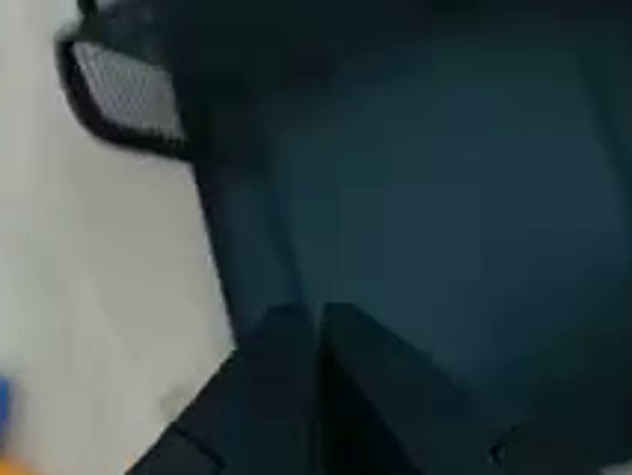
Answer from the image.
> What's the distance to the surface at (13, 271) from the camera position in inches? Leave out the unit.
10.2
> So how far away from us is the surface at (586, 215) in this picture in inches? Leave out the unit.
7.7
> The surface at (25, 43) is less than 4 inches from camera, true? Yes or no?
No
